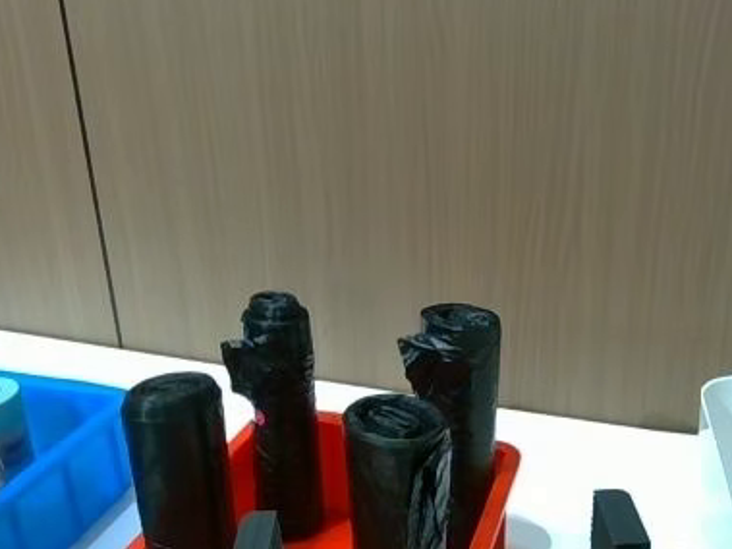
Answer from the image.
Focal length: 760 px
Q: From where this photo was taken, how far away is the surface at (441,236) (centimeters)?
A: 60.8 centimeters
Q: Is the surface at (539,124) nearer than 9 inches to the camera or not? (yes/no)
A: no
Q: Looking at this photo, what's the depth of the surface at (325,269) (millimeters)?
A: 659 millimeters
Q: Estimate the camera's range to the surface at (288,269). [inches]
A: 26.5 inches
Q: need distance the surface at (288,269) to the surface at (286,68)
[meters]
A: 0.170 meters
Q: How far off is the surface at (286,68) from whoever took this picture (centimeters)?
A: 61.1 centimeters
